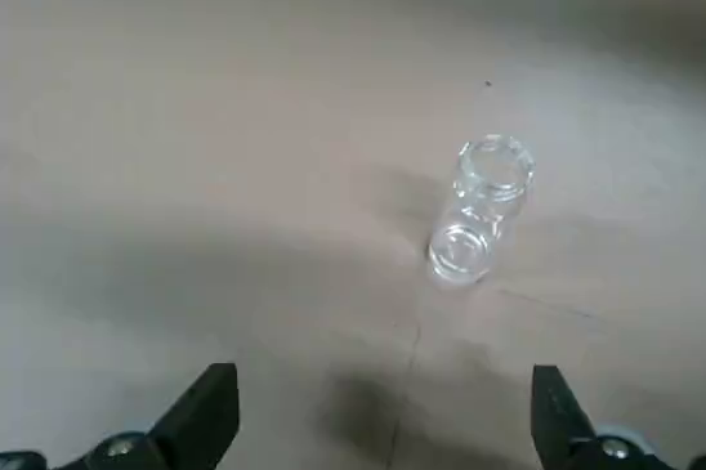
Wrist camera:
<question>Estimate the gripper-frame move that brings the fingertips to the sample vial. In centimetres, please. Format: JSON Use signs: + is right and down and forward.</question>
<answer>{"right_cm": 3.5, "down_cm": -4.4, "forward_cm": 5.6}</answer>
